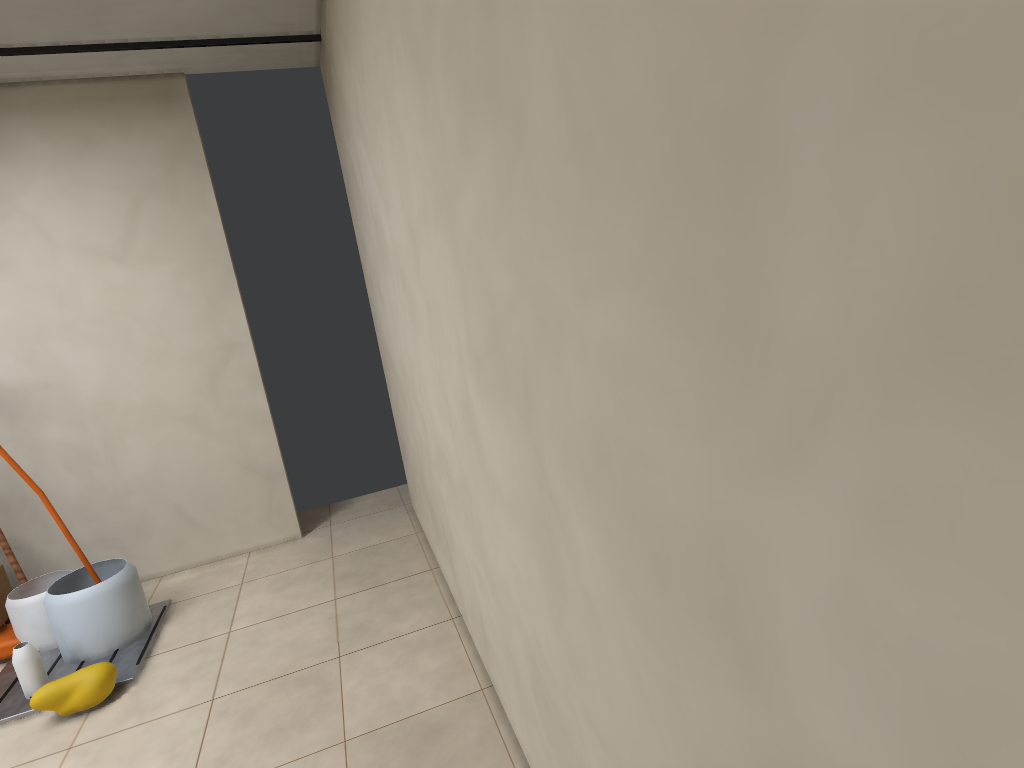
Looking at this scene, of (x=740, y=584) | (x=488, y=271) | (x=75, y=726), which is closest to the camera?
(x=740, y=584)

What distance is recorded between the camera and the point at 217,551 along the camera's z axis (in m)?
3.986

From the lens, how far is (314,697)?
2.500 meters

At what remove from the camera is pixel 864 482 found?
41.7 centimetres

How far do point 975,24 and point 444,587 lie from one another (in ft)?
10.627

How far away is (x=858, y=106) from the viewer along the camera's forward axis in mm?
360

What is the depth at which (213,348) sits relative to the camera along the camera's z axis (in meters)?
3.793

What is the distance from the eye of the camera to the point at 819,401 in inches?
17.31

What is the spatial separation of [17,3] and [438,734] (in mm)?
3504

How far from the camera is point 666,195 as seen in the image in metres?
0.565

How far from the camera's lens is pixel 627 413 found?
2.431 feet

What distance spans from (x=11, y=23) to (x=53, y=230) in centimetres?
114.4

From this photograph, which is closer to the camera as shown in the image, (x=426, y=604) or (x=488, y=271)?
(x=488, y=271)

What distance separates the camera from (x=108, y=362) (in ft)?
11.873

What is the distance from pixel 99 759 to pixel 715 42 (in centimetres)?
316.4

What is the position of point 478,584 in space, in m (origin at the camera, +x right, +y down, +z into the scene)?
(-0.126, 0.752, 2.190)

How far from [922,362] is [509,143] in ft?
2.375

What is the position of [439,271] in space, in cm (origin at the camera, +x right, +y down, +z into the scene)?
(-20.4, -31.6, 164.0)

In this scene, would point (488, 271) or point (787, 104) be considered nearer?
point (787, 104)

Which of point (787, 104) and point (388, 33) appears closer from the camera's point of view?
point (787, 104)

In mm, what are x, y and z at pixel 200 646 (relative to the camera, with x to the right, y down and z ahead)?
(-1611, 1357, 3018)

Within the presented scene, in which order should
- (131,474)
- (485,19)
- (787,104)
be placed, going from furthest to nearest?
(131,474), (485,19), (787,104)

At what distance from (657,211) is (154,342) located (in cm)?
392.0
